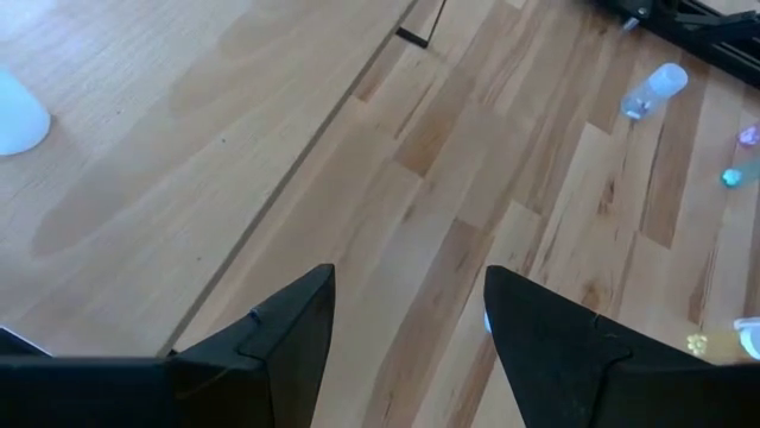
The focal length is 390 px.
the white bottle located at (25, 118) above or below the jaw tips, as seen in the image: Above
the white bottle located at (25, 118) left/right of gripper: Left
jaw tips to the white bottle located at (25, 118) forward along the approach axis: 9 cm
